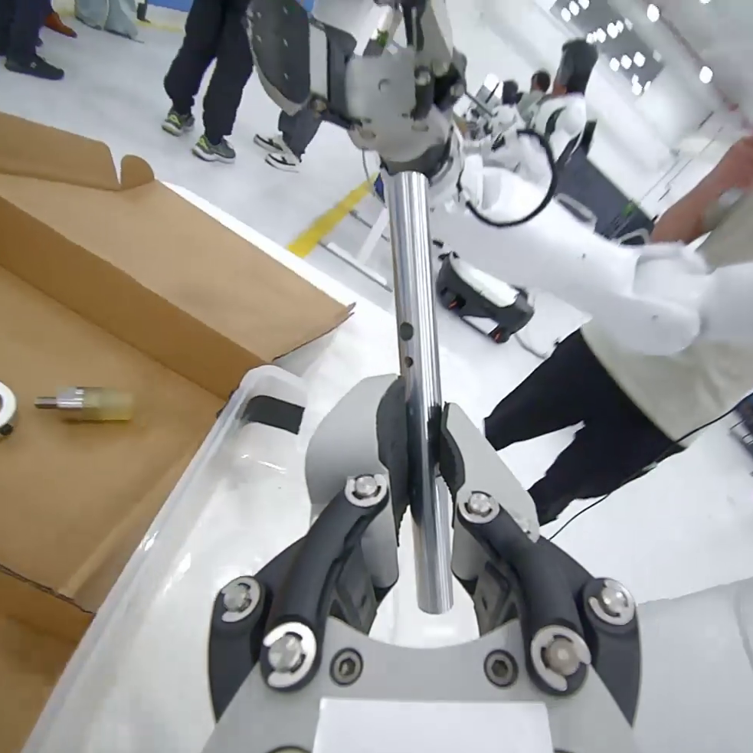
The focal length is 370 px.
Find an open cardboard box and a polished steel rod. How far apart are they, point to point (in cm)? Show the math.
Open cardboard box: pixel (138, 253), depth ~ 33.8 cm
Polished steel rod: pixel (413, 253), depth ~ 12.0 cm
Gap across the image ~ 28.8 cm
Depth gap = 33.8 - 12.0 = 21.8 cm
Distance = sqrt(gap across the image**2 + depth gap**2) = sqrt(28.8**2 + 21.8**2) = 36.1 cm
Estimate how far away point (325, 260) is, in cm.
193.3
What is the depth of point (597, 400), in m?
0.79
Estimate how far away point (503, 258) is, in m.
0.40
